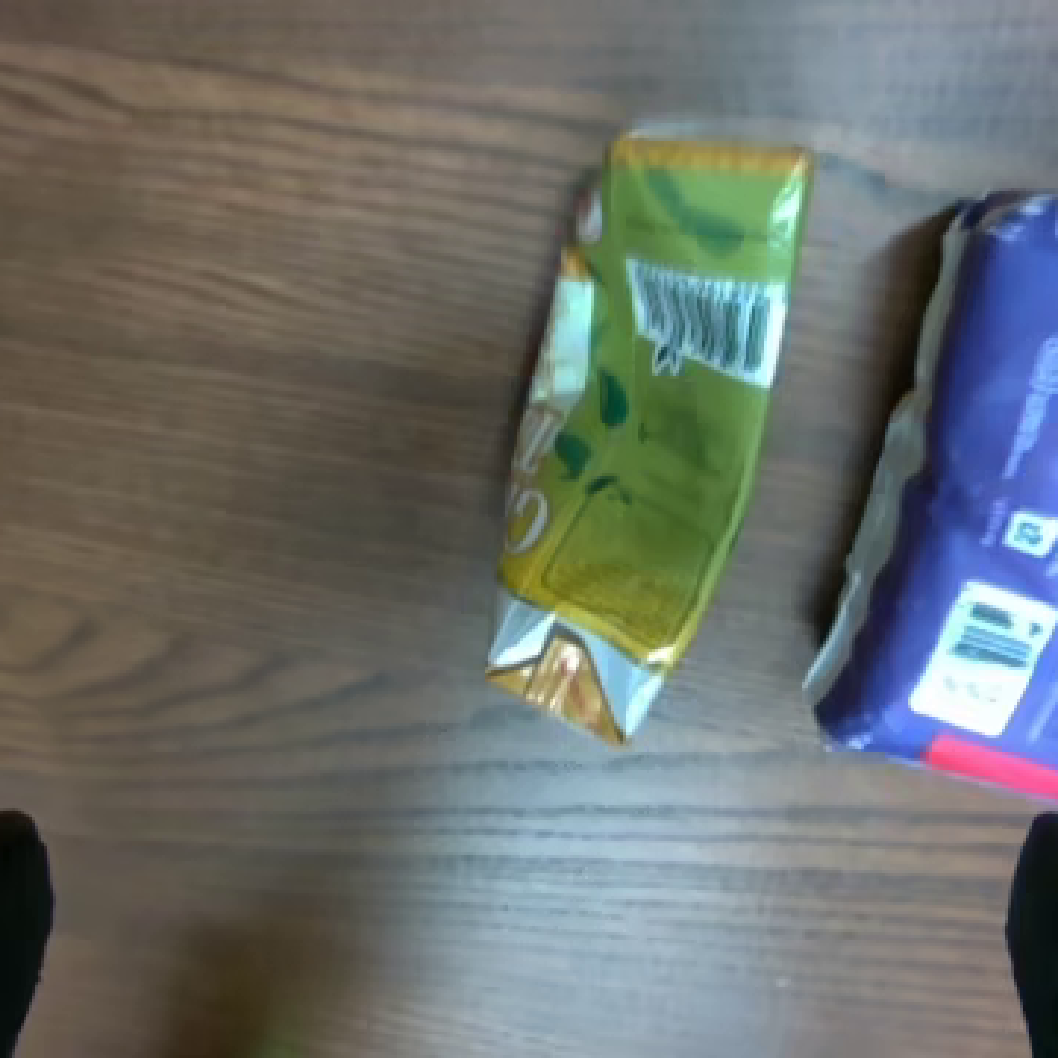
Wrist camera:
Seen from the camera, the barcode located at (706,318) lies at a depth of 18.8 centimetres.
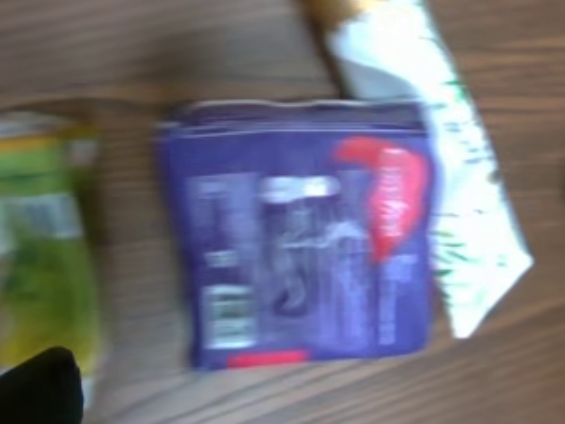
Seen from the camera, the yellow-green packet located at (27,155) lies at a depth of 22.5 centimetres.
